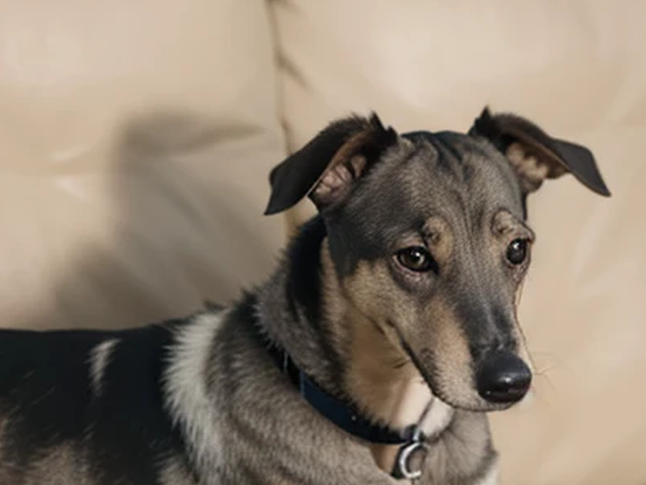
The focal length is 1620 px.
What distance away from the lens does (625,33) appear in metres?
2.66

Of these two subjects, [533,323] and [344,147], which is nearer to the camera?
[344,147]

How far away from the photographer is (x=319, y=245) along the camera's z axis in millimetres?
2133

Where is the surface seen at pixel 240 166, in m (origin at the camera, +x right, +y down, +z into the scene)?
(-0.13, -0.12, 2.51)

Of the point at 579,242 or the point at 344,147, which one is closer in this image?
the point at 344,147

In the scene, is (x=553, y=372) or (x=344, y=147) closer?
(x=344, y=147)

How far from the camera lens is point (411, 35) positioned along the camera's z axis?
2.55 metres

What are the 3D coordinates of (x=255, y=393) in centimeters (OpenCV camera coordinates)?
(-9, 20, 214)

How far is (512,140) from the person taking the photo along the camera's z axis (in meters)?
2.21

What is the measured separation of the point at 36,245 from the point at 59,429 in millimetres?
360

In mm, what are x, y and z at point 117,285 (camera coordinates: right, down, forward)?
(-312, 64, 2446)

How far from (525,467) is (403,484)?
0.50 metres

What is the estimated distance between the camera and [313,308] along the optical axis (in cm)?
211

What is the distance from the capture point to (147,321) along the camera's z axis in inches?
97.0

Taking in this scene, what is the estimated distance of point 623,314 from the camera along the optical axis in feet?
8.61

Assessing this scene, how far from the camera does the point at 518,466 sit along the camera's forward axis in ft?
8.40

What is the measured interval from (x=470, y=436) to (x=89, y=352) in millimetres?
532

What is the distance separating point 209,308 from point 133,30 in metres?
0.45

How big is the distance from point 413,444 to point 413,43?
710 millimetres

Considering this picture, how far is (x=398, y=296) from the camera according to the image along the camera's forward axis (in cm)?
201

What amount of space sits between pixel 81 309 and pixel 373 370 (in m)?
0.55
